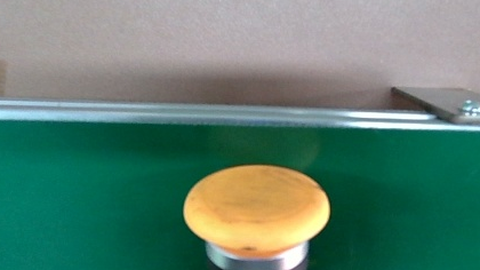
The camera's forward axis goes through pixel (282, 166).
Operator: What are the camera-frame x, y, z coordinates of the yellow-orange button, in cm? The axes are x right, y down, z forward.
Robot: (-0.7, 1.2, 11.9)
